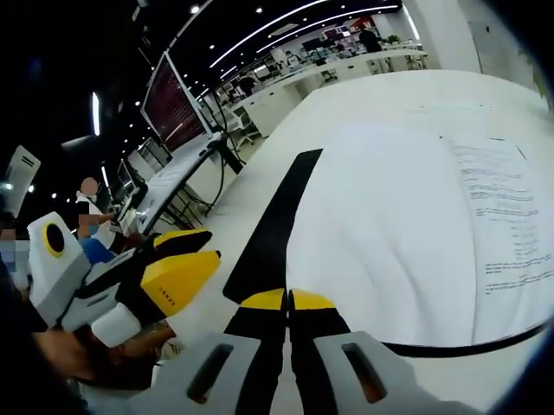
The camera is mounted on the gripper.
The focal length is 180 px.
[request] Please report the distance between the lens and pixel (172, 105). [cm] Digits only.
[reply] 32.3
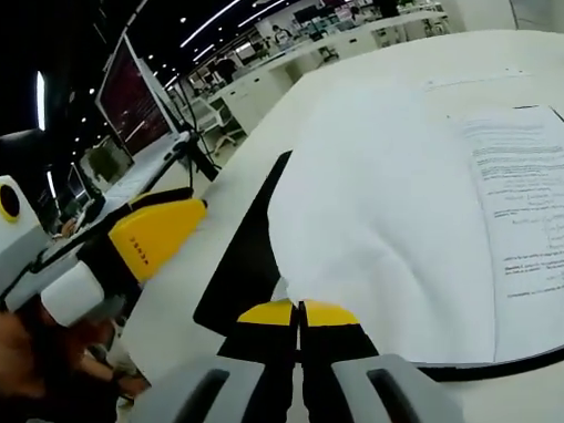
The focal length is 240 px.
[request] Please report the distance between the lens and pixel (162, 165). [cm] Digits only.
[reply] 35.6
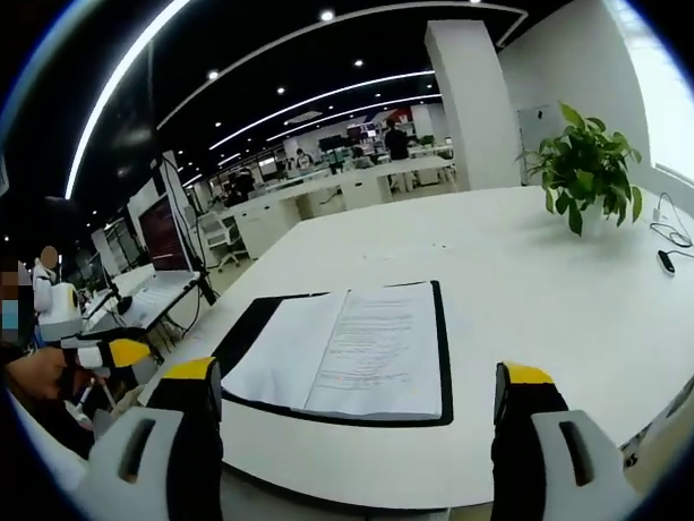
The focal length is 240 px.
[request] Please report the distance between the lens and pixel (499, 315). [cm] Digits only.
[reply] 34.5
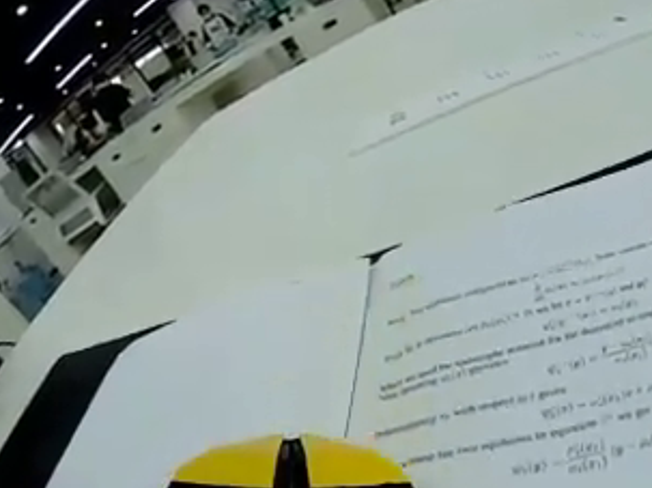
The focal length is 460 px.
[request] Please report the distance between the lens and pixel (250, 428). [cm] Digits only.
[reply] 15.3
